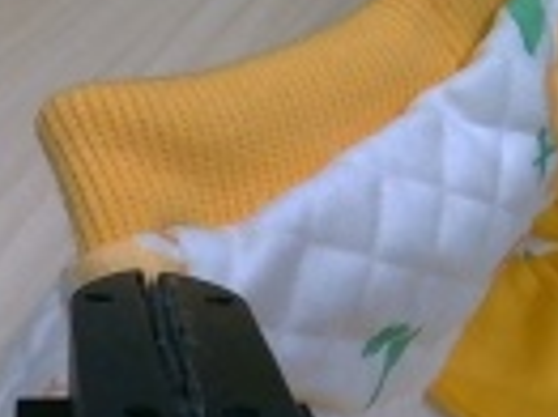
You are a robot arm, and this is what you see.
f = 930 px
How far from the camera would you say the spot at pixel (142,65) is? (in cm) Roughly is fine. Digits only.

31

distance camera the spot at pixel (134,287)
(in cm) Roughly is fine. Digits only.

10

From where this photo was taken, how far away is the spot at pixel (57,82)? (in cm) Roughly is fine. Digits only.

30

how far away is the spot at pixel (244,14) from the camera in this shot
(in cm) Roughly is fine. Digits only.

33

